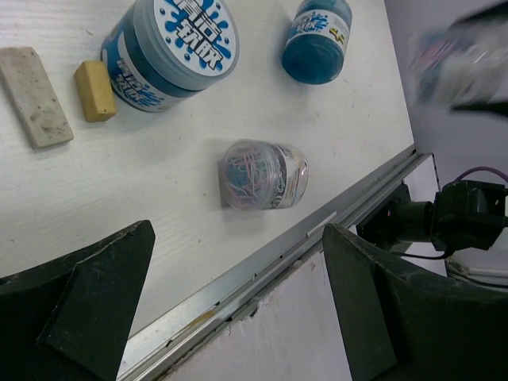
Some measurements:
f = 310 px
1. From the camera's view, to catch the yellow eraser before it topples sideways into the blue jar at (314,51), put the support on its left or right side?
Right.
2. If something is placed just left of the blue jar in the picture, is it on the side of the blue jar that faces the yellow eraser?
Yes.
3. To move the grey eraser block at (25,78) farther from the middle of the picture, which way would it have to go, left or right?
Left.
4. If the grey eraser block at (25,78) were picked up and set down right beside the blue jar, would it have moved mostly away from the camera or toward the camera?
Away from the camera.
